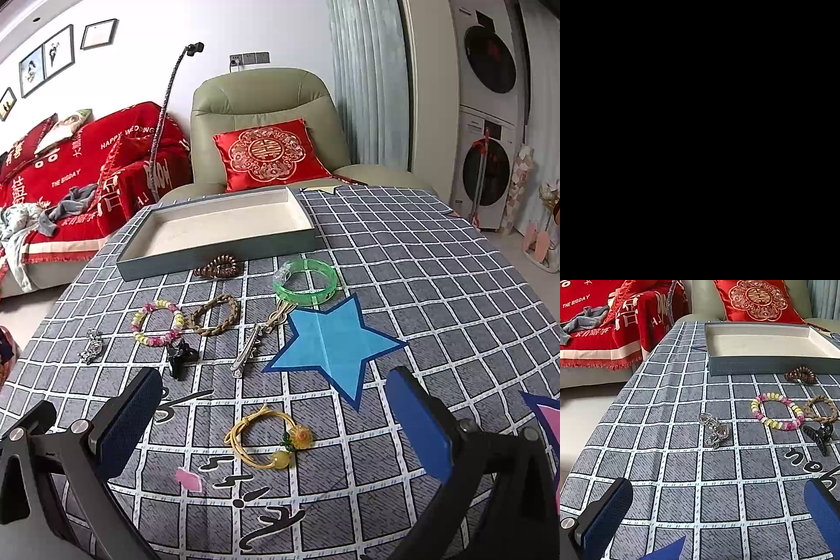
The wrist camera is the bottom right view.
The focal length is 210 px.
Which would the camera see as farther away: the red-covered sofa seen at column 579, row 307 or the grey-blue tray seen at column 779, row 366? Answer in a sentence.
Depth comparison of the red-covered sofa seen at column 579, row 307 and the grey-blue tray seen at column 779, row 366: the farther is the red-covered sofa.
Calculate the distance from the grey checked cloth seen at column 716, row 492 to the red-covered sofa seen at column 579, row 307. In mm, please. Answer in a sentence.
distance from the grey checked cloth seen at column 716, row 492 to the red-covered sofa seen at column 579, row 307 is roughly 1840 millimeters
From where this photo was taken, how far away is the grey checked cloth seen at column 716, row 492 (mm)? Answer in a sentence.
Measured from the camera, the grey checked cloth seen at column 716, row 492 is 181 millimeters away.
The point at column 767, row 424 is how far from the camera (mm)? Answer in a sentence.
Along the camera's viewing axis, the point at column 767, row 424 is 238 millimeters out.
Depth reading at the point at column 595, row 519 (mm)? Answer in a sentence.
The estimated depth of the point at column 595, row 519 from the camera is 70 millimeters.
